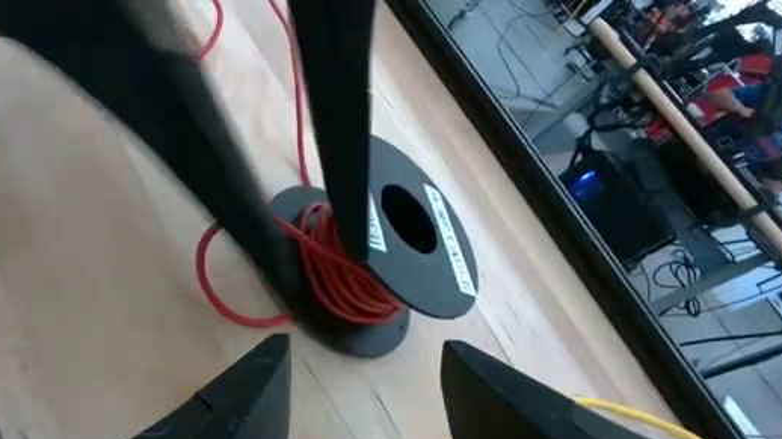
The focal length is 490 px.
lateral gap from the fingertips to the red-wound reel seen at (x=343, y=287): Left 0.5 centimetres
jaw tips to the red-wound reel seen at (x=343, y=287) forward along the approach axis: 4.3 centimetres
